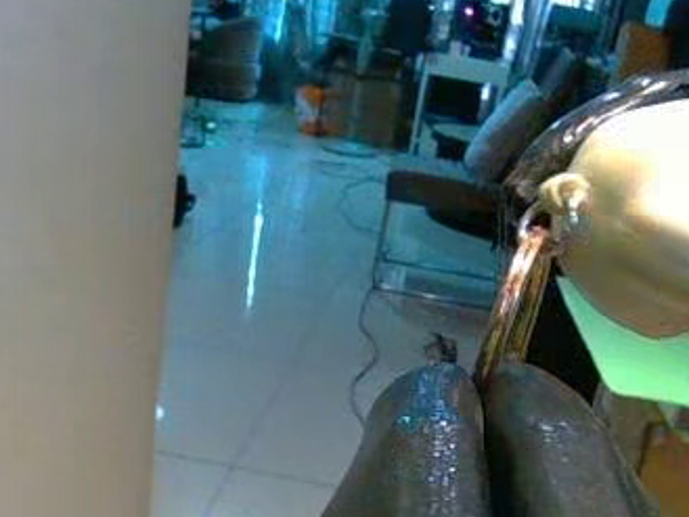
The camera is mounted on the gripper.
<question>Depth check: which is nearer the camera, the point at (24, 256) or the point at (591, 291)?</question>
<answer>The point at (591, 291).</answer>
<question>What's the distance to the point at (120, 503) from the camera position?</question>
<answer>93.8 cm.</answer>
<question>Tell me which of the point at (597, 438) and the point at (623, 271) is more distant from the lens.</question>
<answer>The point at (623, 271).</answer>
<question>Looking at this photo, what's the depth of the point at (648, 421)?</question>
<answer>90.6 cm.</answer>
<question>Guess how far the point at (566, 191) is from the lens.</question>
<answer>10.8 cm.</answer>
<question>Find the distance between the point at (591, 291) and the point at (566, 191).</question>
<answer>1.4 cm.</answer>
